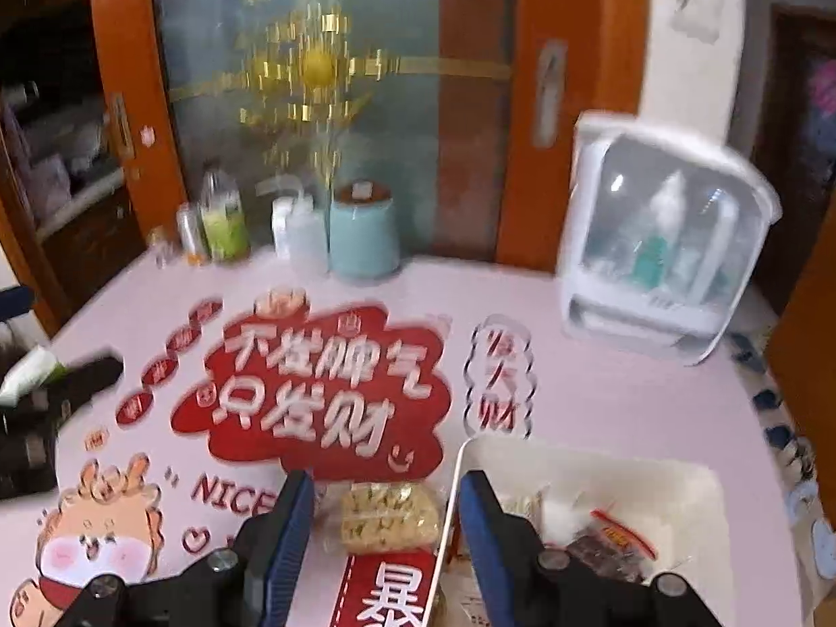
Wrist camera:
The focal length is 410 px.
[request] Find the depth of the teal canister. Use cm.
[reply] 57.9 cm
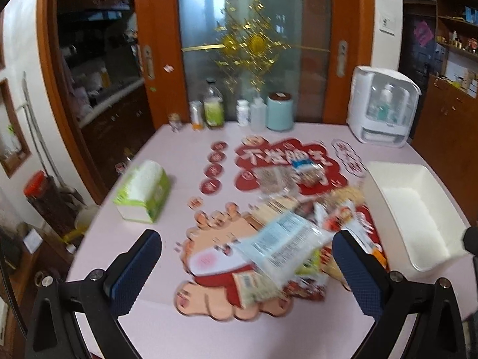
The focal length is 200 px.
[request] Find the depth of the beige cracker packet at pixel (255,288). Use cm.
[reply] 31.1 cm
